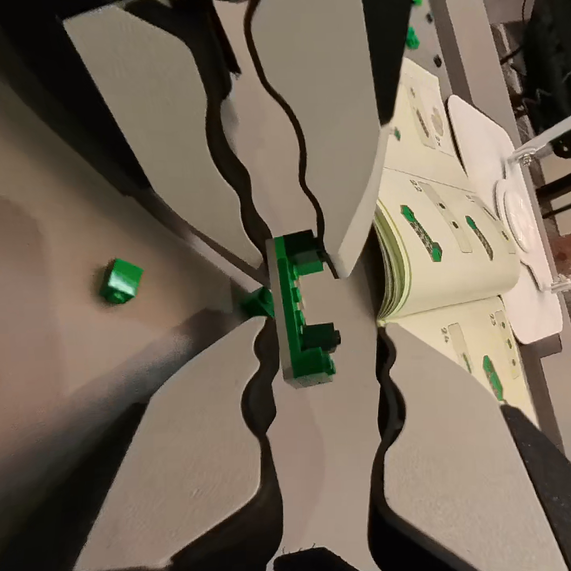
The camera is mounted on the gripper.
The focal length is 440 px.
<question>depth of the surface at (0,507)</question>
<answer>10.1 centimeters.</answer>
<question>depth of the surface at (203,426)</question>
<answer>8.5 centimeters.</answer>
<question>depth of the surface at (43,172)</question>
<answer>14.0 centimeters.</answer>
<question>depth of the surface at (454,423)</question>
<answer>8.1 centimeters.</answer>
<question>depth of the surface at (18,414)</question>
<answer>11.1 centimeters.</answer>
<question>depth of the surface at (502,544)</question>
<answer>5.7 centimeters.</answer>
